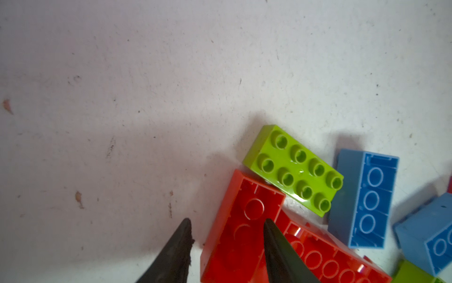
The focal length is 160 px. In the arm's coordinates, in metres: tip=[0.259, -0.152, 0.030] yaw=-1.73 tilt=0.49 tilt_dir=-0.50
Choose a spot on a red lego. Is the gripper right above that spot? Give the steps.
Red lego: pixel (233, 251)
Where the gripper would land: (224, 225)
Error right in the picture ≈ 0.005 m
Error up in the picture ≈ -0.015 m
Picture right, in the arm's axes = (cos(yaw), sin(yaw)) = (cos(-1.73), sin(-1.73)) = (-0.159, -0.987)
Picture up, in the arm's axes = (-sin(yaw), cos(yaw)) = (0.987, -0.159)
Move = error right × picture right + error up × picture up = 0.005 × (-0.159, -0.987) + (-0.015) × (0.987, -0.159) = (-0.016, -0.003) m
New position = tip + move = (0.259, -0.152) + (-0.016, -0.003) = (0.243, -0.155) m
Length of the move = √((-0.016)² + (-0.003)²) = 0.016 m
Lined up (within 0.02 m)? 0.016 < 0.02, so yes
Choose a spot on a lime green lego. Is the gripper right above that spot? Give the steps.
Lime green lego: pixel (278, 158)
Where the gripper would land: (224, 225)
Error right in the picture ≈ 0.034 m
Error up in the picture ≈ 0.038 m
Picture right, in the arm's axes = (cos(yaw), sin(yaw)) = (cos(-1.73), sin(-1.73)) = (-0.159, -0.987)
Picture up, in the arm's axes = (-sin(yaw), cos(yaw)) = (0.987, -0.159)
Move = error right × picture right + error up × picture up = 0.034 × (-0.159, -0.987) + 0.038 × (0.987, -0.159) = (0.032, -0.040) m
New position = tip + move = (0.259, -0.152) + (0.032, -0.040) = (0.291, -0.192) m
Length of the move = √(0.032² + (-0.040)²) = 0.051 m
Lined up (within 0.02 m)? 0.051 ≥ 0.02, so no
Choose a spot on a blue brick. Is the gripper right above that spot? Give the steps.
Blue brick: pixel (361, 201)
Where the gripper would land: (224, 225)
Error right in the picture ≈ 0.099 m
Error up in the picture ≈ 0.008 m
Picture right, in the arm's axes = (cos(yaw), sin(yaw)) = (cos(-1.73), sin(-1.73)) = (-0.159, -0.987)
Picture up, in the arm's axes = (-sin(yaw), cos(yaw)) = (0.987, -0.159)
Move = error right × picture right + error up × picture up = 0.099 × (-0.159, -0.987) + 0.008 × (0.987, -0.159) = (-0.008, -0.099) m
New position = tip + move = (0.259, -0.152) + (-0.008, -0.099) = (0.251, -0.251) m
Length of the move = √((-0.008)² + (-0.099)²) = 0.099 m
Lined up (within 0.02 m)? 0.099 ≥ 0.02, so no
